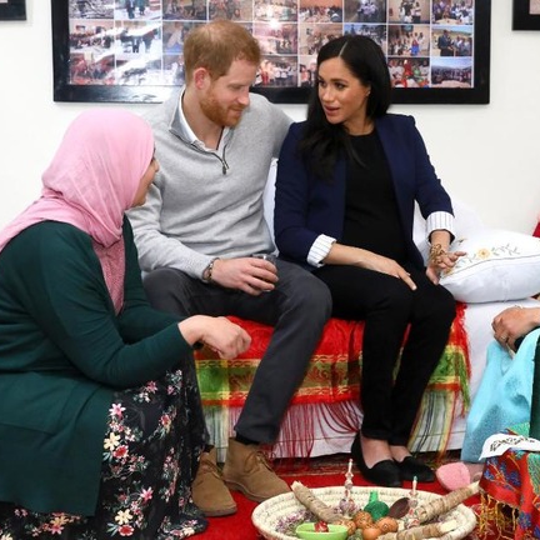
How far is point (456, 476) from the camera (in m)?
2.957
